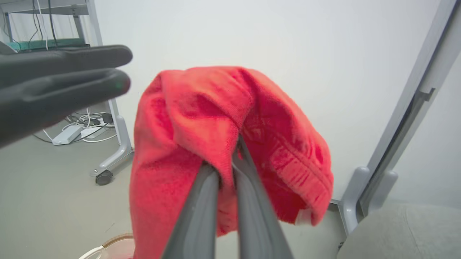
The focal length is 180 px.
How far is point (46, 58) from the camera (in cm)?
7.6
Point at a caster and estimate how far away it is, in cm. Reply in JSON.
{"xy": [104, 177], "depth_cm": 72.5}
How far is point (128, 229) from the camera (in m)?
0.572
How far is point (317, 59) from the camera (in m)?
0.453
